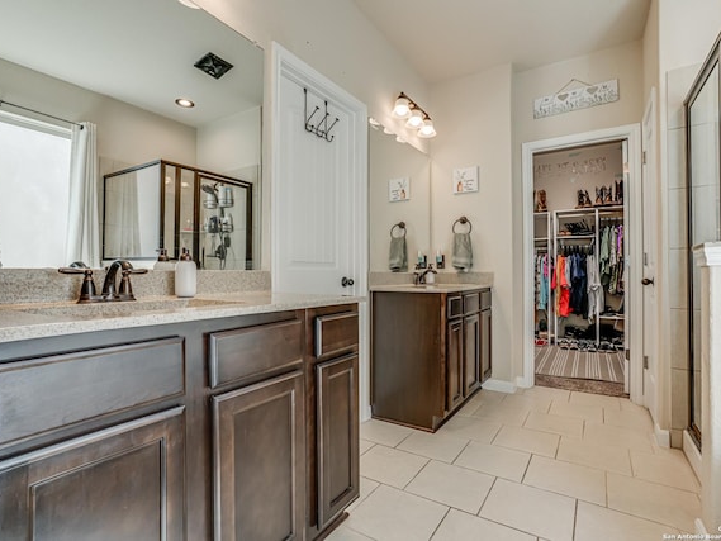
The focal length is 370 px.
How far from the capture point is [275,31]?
1.90 metres

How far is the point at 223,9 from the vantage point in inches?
64.9

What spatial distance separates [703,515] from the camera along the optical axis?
1353 millimetres

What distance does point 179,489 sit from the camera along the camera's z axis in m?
0.89

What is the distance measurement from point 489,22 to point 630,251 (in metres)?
2.07

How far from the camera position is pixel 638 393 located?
2.81 m

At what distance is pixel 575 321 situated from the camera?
5.22 m

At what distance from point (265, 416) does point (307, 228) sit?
126 cm

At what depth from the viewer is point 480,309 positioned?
2.95 metres

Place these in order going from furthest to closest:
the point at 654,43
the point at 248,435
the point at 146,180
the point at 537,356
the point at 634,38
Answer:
1. the point at 537,356
2. the point at 634,38
3. the point at 654,43
4. the point at 146,180
5. the point at 248,435

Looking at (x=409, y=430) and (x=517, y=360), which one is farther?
(x=517, y=360)

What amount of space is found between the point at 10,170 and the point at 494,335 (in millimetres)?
3202

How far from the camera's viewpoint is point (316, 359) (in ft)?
4.26

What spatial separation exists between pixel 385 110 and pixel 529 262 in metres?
1.80

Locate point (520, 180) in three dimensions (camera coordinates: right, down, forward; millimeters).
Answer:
(1416, -796, 3248)

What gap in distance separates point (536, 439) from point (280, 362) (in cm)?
188

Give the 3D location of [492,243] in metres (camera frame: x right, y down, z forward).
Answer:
(1.16, -0.23, 3.24)

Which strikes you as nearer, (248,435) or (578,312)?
(248,435)

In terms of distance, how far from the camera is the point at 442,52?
307 cm

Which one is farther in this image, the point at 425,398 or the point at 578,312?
the point at 578,312

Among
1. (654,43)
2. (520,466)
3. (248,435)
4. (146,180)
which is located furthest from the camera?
(654,43)

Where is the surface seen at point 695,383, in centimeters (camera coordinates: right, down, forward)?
(181, 61, 196)

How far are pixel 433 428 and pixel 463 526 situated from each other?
889 mm
